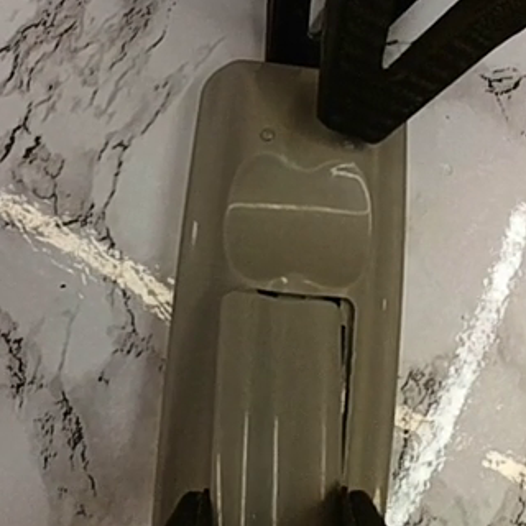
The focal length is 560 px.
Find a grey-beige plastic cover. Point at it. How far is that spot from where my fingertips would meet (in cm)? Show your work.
Where the fingertips would meet: pixel (275, 517), depth ≈ 9.3 cm
Grey-beige plastic cover: pixel (286, 308), depth ≈ 10.3 cm
Ahead = object depth - fingertip depth = 10.3 - 9.3 = 1.0 cm
Right of the fingertips ≈ 0.2 cm
Down from the fingertips ≈ -3.8 cm
Straight-line distance = sqrt(ahead^2 + right^2 + down^2) = sqrt(1.0^2 + 0.2^2 + (-3.8)^2) = 3.9 cm
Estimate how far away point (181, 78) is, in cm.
14.1
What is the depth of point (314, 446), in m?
0.09
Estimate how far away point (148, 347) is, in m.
0.12
